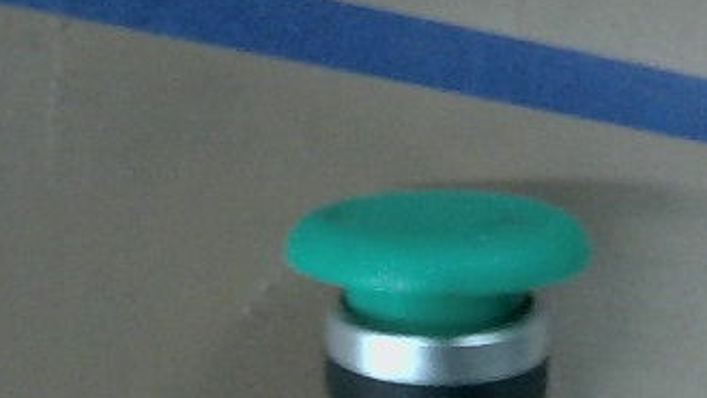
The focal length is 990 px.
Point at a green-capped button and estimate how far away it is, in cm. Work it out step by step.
Location: (439, 263)
Opposite edges: (289, 262), (585, 262)
Span in pixels = 585 − 289 = 296 px
Actual span ≈ 4.1 cm
Distance = focal length × actual span / span in pixels = 990 × 4.1 / 296 = 13.7 cm
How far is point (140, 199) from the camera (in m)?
0.15
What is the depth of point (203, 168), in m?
0.15
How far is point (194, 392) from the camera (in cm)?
15.3
